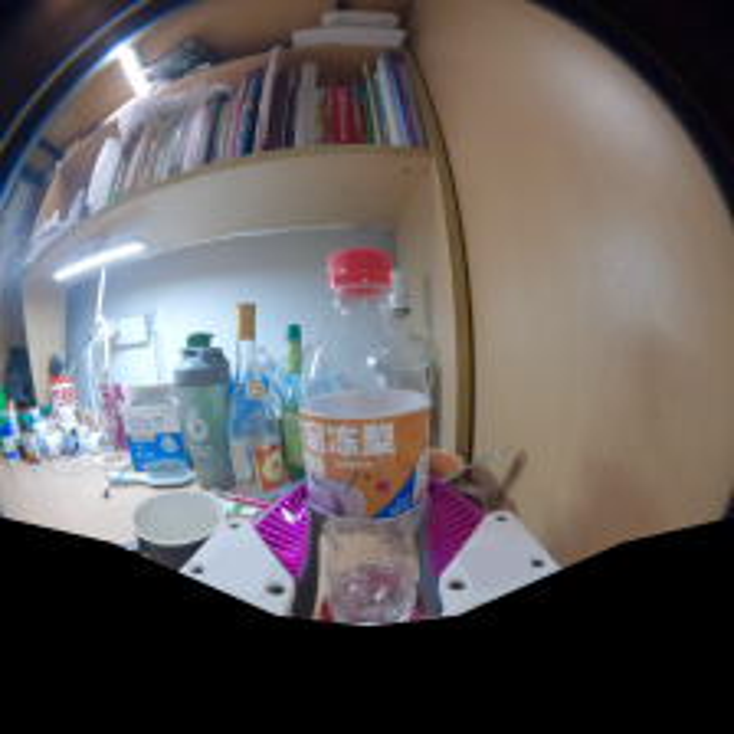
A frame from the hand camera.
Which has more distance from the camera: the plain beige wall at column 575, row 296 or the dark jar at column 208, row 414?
dark jar
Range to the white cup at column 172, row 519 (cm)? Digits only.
15.8
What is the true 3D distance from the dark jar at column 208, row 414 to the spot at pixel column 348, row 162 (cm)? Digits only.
40.9
